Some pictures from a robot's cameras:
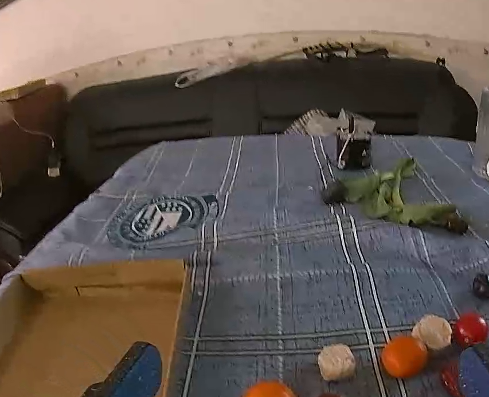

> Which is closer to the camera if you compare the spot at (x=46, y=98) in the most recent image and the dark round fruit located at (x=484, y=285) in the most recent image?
dark round fruit located at (x=484, y=285) in the most recent image
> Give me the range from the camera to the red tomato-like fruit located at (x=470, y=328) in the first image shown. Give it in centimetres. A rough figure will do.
21
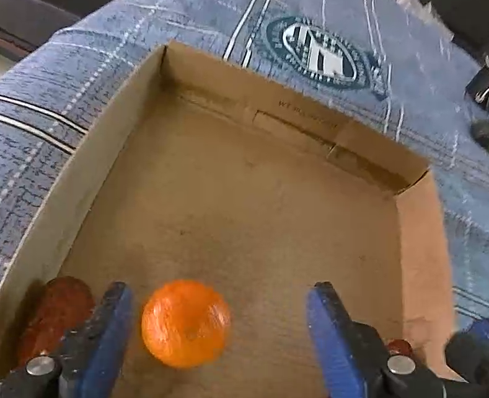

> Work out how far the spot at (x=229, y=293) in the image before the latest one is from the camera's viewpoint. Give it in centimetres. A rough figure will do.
32
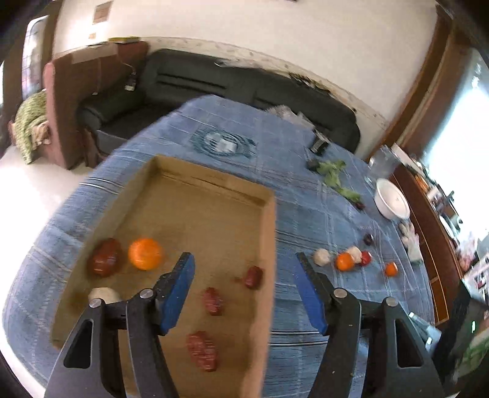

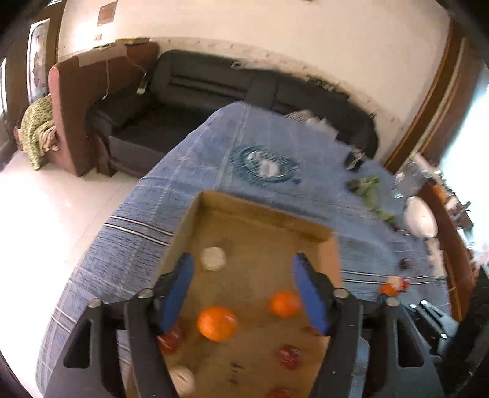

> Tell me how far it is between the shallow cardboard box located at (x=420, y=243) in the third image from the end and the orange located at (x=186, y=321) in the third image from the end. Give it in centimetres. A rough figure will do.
17
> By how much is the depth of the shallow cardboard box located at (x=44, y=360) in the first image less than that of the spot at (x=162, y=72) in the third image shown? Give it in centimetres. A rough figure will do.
83
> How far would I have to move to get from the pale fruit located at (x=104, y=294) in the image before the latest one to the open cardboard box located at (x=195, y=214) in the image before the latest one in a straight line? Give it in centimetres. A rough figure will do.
16
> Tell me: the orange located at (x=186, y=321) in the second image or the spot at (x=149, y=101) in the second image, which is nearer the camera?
orange located at (x=186, y=321) in the second image
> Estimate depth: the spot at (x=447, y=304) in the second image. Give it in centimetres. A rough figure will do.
19
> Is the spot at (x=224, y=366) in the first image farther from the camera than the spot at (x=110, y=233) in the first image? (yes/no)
No.
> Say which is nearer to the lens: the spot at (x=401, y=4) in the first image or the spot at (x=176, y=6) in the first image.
spot at (x=401, y=4) in the first image
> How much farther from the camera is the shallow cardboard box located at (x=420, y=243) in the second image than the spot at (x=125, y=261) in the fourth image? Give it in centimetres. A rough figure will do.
5
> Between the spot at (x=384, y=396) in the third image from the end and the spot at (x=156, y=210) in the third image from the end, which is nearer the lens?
spot at (x=384, y=396) in the third image from the end
